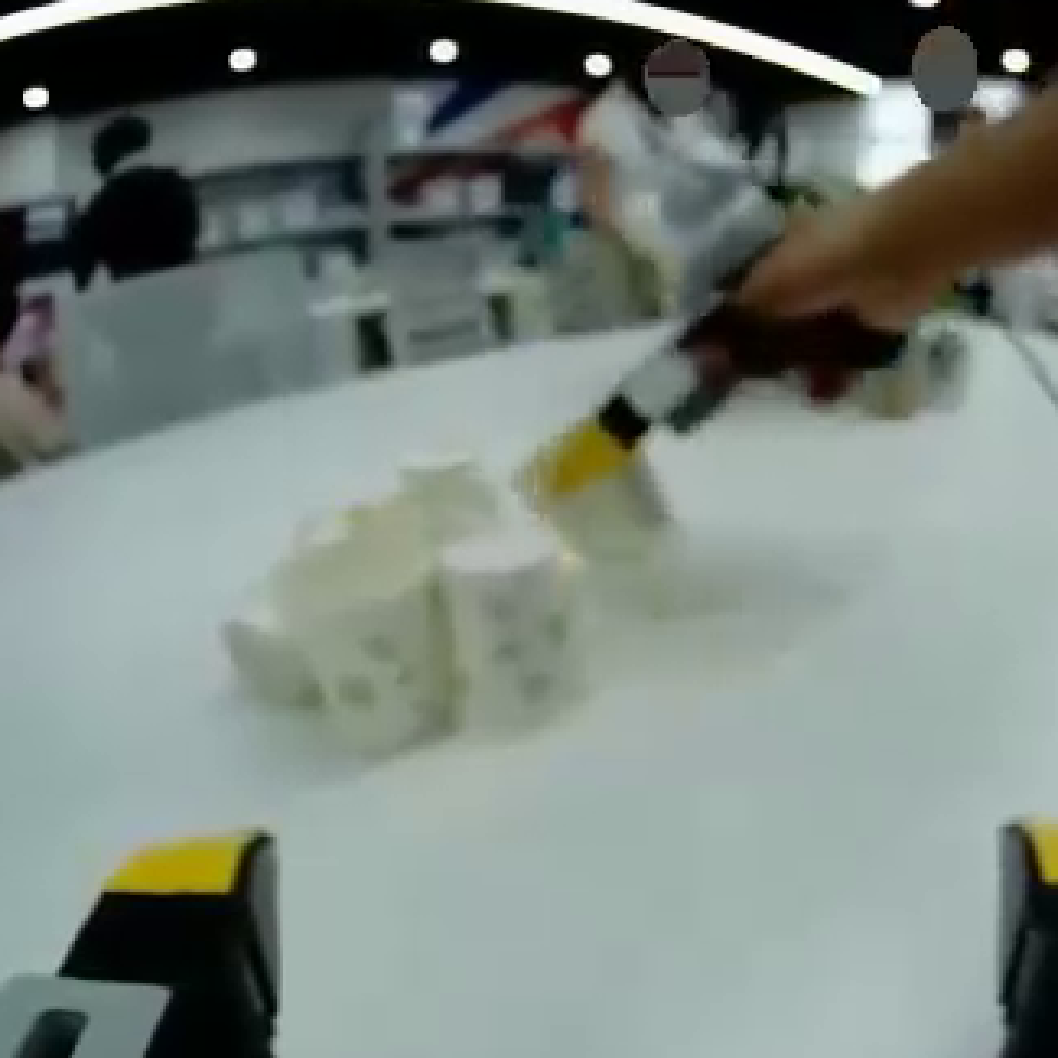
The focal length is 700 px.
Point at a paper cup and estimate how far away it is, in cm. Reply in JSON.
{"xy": [512, 607], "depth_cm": 28.7}
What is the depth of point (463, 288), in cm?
294.5
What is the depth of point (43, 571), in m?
0.482
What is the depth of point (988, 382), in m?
1.003
